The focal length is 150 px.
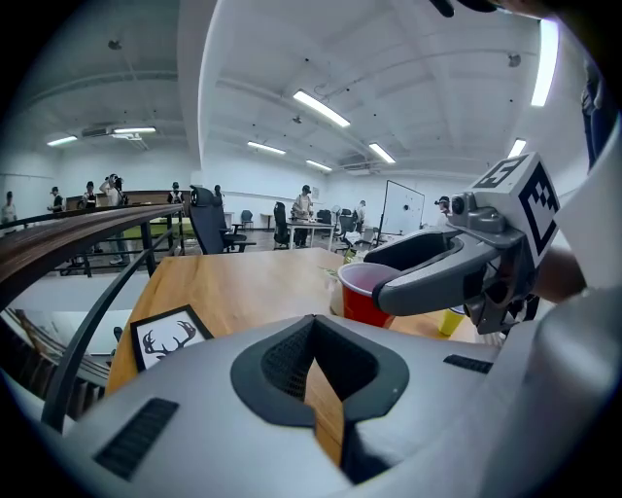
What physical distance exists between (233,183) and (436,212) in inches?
273.36

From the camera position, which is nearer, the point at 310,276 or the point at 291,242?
the point at 310,276

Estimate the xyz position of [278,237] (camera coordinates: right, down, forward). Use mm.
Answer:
(-706, -161, 3028)

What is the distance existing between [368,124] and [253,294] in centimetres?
477.5

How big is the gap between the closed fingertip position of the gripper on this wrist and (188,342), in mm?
285

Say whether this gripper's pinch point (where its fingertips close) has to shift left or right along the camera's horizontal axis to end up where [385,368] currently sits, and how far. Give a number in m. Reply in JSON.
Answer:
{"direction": "right", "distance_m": 0.020}

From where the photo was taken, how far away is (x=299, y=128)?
3739mm

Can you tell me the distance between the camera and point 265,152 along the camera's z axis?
5.02m

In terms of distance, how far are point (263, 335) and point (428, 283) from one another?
105 mm

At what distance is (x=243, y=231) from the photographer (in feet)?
17.54

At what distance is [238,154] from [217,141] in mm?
908

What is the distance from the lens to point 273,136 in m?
4.15

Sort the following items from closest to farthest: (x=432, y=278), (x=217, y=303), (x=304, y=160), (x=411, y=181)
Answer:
(x=432, y=278) → (x=217, y=303) → (x=411, y=181) → (x=304, y=160)

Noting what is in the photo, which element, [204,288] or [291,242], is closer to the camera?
[204,288]

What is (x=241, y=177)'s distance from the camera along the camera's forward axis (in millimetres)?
4851

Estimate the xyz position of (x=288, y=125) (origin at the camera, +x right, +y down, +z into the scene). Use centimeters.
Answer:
(-70.1, -350.3, 357.8)

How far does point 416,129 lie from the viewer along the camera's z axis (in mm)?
2848

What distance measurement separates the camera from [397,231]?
253.4cm

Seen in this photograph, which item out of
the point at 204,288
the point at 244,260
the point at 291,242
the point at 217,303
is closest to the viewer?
the point at 217,303

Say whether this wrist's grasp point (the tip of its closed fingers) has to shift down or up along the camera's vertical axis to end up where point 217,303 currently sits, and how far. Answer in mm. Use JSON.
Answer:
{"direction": "down", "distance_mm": 104}

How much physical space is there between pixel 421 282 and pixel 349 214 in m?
4.40

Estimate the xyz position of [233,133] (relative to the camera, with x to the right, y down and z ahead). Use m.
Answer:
(-2.459, -3.512, 3.629)

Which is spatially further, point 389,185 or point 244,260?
point 389,185

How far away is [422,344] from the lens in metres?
0.05

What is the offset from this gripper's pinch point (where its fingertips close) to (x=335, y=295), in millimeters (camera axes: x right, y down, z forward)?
(57, 83, 277)

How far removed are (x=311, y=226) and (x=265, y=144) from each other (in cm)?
318.0

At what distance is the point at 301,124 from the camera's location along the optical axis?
11.390 feet
